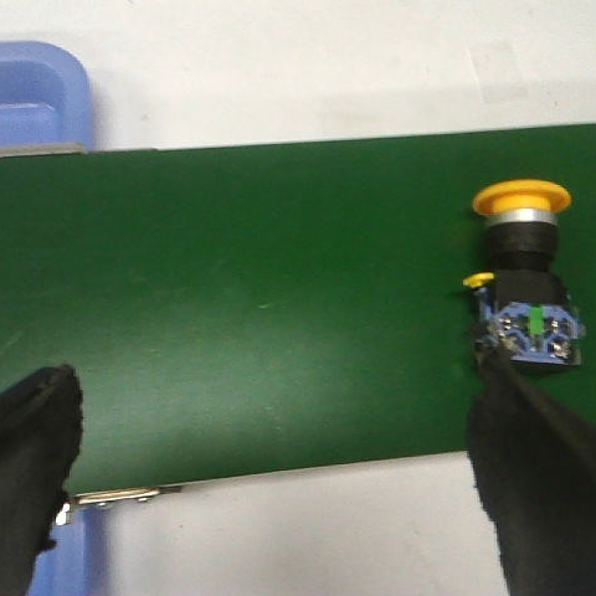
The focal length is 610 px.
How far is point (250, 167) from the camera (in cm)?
28.5
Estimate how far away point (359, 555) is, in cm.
29.8
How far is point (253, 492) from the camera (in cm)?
30.5
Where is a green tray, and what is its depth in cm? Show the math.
Pixel: (258, 309)
Edge pixels: (275, 146), (293, 467)
Size in pixels = √((293 − 275)² + (467 − 146)²) = 322 px
Actual size ≈ 14.5 cm
Distance from the camera = focal length × actual size ÷ size in pixels = 610 × 14.5 ÷ 322 = 27.5 cm
